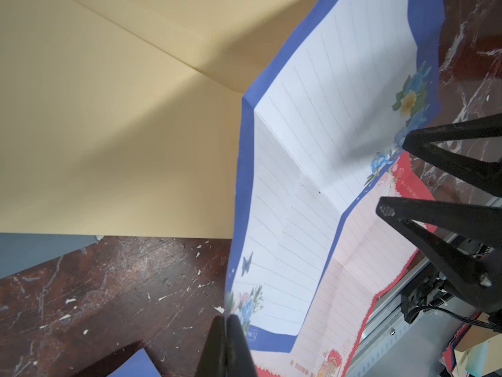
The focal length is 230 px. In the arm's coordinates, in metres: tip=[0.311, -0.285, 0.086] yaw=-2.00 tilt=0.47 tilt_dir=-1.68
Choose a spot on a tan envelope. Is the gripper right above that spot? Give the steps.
Tan envelope: at (100, 139)
Where the gripper would land: (184, 245)
Gap right in the image ≈ -0.040 m
Gap up in the image ≈ 0.069 m
Image right, in the arm's axes = (cos(yaw), sin(yaw)) = (cos(-2.00), sin(-2.00)) = (-0.416, -0.909)
Image up, in the arm's axes = (-sin(yaw), cos(yaw)) = (0.909, -0.416)
Move = gap right × image right + gap up × image up = -0.040 × (-0.416, -0.909) + 0.069 × (0.909, -0.416) = (0.079, 0.008) m
New position = tip + move = (0.311, -0.285) + (0.079, 0.008) = (0.390, -0.277) m
Length of the move = √(0.079² + 0.008²) = 0.079 m
Lined up (within 0.02 m)? 0.079 ≥ 0.02, so no
